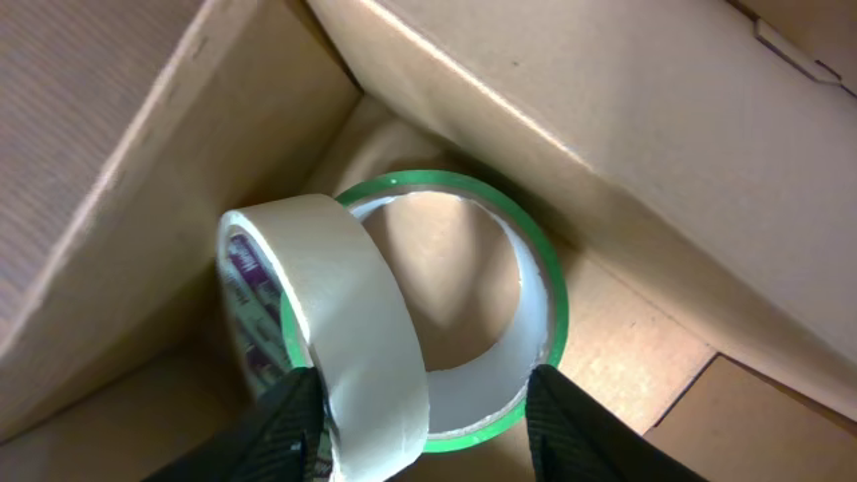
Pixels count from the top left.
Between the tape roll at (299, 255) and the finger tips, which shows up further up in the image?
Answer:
the tape roll at (299, 255)
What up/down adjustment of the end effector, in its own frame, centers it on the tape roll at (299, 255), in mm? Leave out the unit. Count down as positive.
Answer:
-24
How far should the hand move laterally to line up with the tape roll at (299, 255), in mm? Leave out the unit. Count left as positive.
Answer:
+31
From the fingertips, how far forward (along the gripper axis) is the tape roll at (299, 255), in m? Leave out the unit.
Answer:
0.02
